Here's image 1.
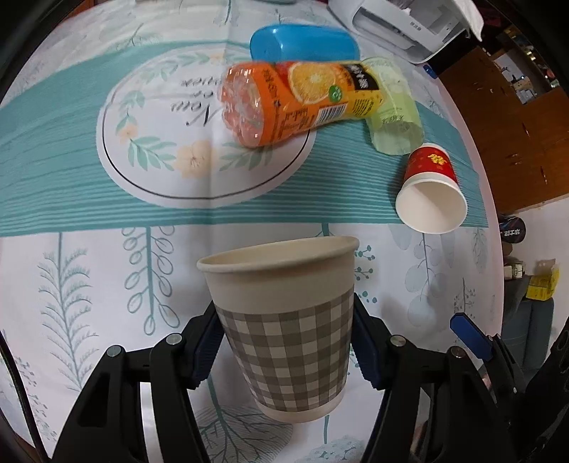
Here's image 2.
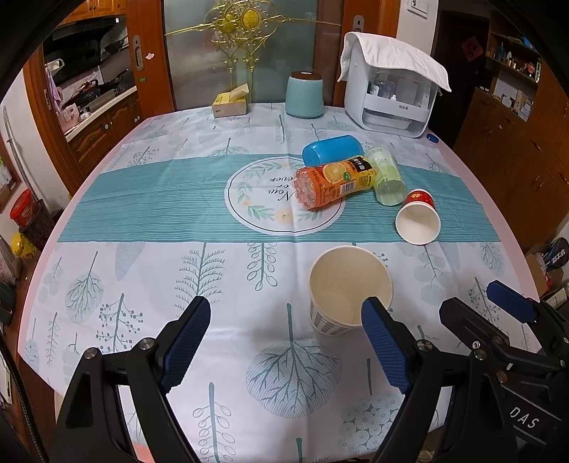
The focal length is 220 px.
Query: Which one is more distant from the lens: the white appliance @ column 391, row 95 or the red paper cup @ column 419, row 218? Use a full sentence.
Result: Between the red paper cup @ column 419, row 218 and the white appliance @ column 391, row 95, the one that lies farther from the camera is the white appliance.
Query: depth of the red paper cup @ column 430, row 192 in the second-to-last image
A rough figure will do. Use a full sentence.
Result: From the lens, the red paper cup @ column 430, row 192 in the second-to-last image is about 6 inches away.
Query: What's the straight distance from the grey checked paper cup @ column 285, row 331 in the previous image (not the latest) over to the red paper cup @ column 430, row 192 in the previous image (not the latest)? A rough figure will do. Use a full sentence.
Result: As the crow flies, the grey checked paper cup @ column 285, row 331 in the previous image (not the latest) to the red paper cup @ column 430, row 192 in the previous image (not the latest) is 7 inches.
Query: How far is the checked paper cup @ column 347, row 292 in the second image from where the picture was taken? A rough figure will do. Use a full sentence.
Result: Seen from the camera, the checked paper cup @ column 347, row 292 in the second image lies at a depth of 9 inches.
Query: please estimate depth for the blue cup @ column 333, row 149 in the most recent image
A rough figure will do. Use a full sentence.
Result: The camera is separated from the blue cup @ column 333, row 149 in the most recent image by 14 inches.
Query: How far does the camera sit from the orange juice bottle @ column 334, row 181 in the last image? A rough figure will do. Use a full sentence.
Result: The orange juice bottle @ column 334, row 181 in the last image lies at roughly 12 inches from the camera.
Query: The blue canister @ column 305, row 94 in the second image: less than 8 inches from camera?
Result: Nope.
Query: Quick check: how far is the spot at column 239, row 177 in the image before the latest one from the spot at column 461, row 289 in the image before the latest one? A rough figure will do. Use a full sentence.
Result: Measured in 3D, the distance from the spot at column 239, row 177 in the image before the latest one to the spot at column 461, row 289 in the image before the latest one is 12 inches.
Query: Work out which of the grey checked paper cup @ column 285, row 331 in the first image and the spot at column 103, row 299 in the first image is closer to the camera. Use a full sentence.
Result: Comparing how far the grey checked paper cup @ column 285, row 331 in the first image and the spot at column 103, row 299 in the first image are from the camera, the nearer is the grey checked paper cup @ column 285, row 331 in the first image.
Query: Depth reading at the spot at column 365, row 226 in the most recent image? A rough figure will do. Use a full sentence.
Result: From where the picture was taken, the spot at column 365, row 226 in the most recent image is about 13 inches away.
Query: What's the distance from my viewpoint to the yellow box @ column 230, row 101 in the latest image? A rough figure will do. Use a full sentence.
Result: Relative to the camera, the yellow box @ column 230, row 101 in the latest image sits at a depth of 21 inches.
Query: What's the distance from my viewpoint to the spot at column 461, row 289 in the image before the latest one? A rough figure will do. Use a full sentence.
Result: The distance between the lens and the spot at column 461, row 289 in the image before the latest one is 9 inches.
